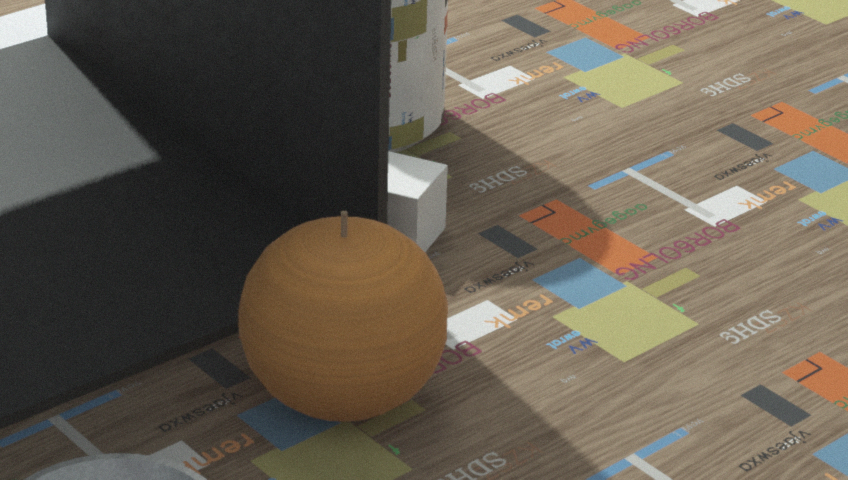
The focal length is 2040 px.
Guess how far point (x=39, y=433) is from the lens.
A. 78 centimetres
B. 47 centimetres
A
Is it point (x=111, y=329) or point (x=213, y=144) that's farther from the camera?
A. point (x=111, y=329)
B. point (x=213, y=144)
B
is point (x=73, y=296) further away than 40 centimetres from cam
A. No
B. Yes
B
Looking at this photo, what's the depth of point (x=285, y=423)?
A. 16 centimetres
B. 172 centimetres
C. 36 centimetres
D. 79 centimetres
D
